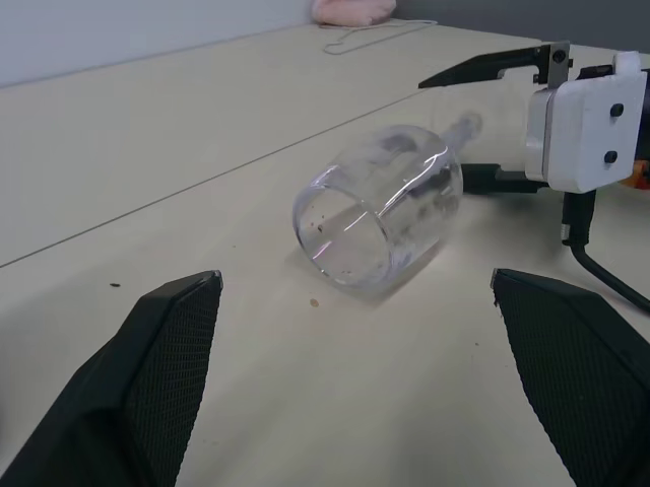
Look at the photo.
(1) How far from the camera would you say the point at (545, 108) is? Answer in a sentence.
Solution: The point at (545, 108) sits 0.179 meters from the camera.
(2) How far from the camera would you say the point at (564, 430) is? Answer in a sentence.
Solution: The point at (564, 430) sits 0.074 meters from the camera.
(3) How far from the camera would you say the point at (460, 252) is? Answer in a sentence.
Solution: The point at (460, 252) sits 0.227 meters from the camera.
